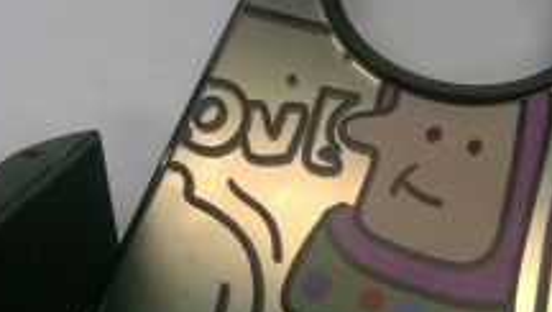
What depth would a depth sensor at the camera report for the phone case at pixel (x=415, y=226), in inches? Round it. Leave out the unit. 3
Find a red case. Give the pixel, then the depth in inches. Not visible.
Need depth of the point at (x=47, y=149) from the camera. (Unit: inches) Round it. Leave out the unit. 3
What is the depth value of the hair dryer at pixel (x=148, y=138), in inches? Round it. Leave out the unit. Not in this picture.
